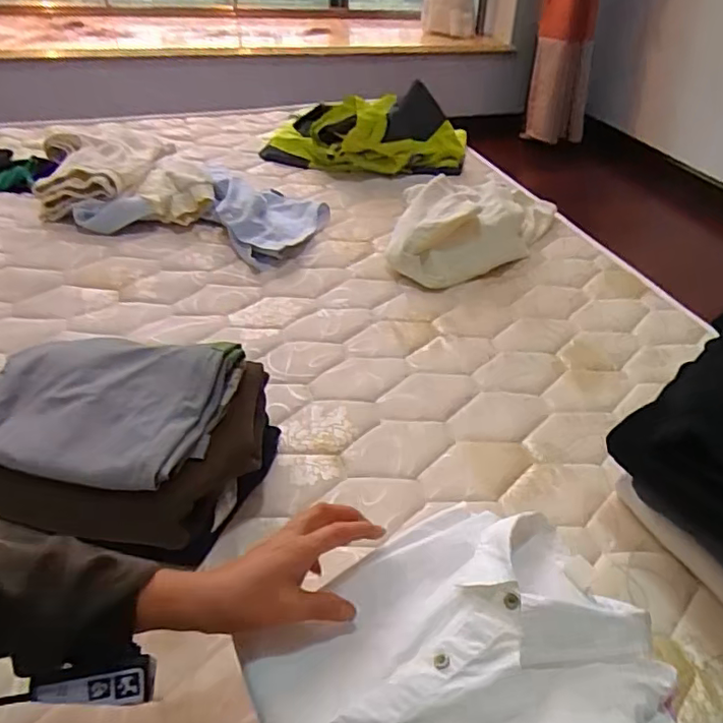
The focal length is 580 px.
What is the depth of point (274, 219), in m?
1.06
